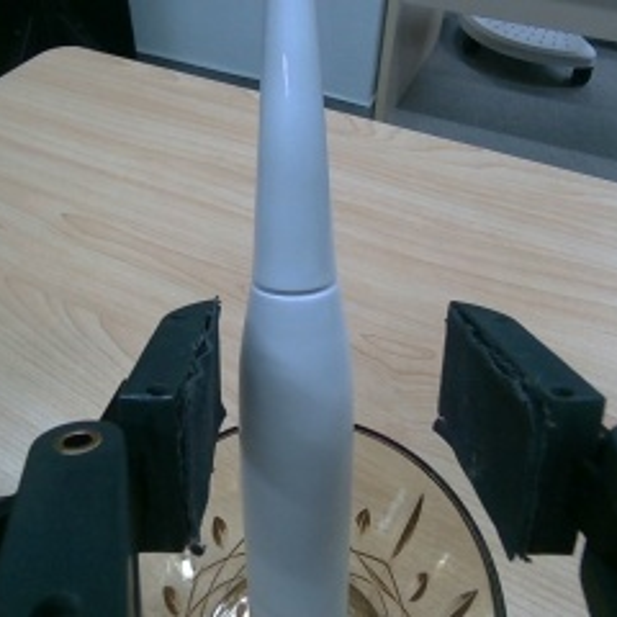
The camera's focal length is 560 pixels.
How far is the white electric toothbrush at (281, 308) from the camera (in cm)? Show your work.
Actual span ≈ 1.5 cm
Opposite edges: (248, 308), (340, 308)
Apparent span = 340 − 248 = 92 px
Distance from the camera = focal length × actual span ÷ apparent span = 560 × 1.5 ÷ 92 = 9.1 cm
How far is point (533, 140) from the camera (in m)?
1.42
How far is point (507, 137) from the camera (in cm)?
142.3
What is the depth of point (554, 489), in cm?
7.1
